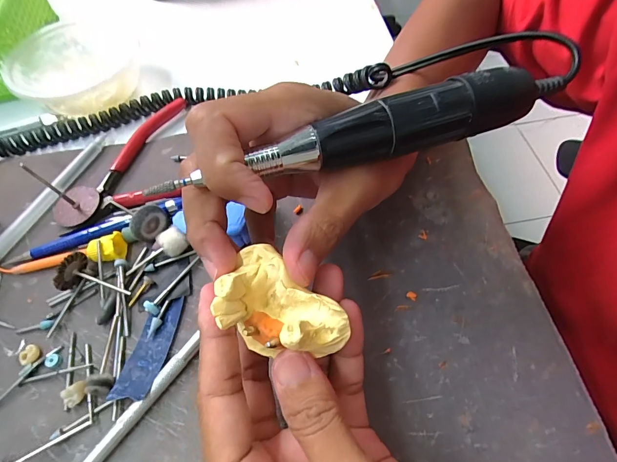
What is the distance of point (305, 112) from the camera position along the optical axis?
0.155 meters

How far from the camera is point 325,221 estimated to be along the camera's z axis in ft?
0.499

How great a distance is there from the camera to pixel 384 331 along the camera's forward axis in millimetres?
203

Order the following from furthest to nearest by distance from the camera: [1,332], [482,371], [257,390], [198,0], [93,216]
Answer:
1. [198,0]
2. [93,216]
3. [1,332]
4. [482,371]
5. [257,390]

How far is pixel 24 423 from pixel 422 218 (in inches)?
9.93

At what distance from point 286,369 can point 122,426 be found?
10.1 cm

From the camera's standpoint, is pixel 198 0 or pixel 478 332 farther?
pixel 198 0

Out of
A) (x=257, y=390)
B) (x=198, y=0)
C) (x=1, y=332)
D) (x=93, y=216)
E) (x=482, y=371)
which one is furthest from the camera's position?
(x=198, y=0)

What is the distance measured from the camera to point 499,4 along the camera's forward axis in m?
0.300

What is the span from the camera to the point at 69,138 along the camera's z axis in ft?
0.962

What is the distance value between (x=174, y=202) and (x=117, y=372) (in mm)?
108

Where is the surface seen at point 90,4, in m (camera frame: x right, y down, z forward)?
(-0.277, -0.289, 0.461)

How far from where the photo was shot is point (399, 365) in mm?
193

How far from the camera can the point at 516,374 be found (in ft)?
0.614

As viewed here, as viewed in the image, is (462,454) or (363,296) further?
(363,296)

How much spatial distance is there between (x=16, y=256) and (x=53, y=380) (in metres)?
0.090

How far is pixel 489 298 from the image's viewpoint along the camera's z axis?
209mm

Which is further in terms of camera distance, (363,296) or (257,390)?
(363,296)

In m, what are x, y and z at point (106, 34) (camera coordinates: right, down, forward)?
(-0.263, -0.257, 0.473)

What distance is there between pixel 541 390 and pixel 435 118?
14.6 centimetres

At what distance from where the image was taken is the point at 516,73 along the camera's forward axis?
165mm

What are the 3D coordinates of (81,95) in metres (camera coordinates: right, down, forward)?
(-0.173, -0.103, 0.276)

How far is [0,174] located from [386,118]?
0.297 meters
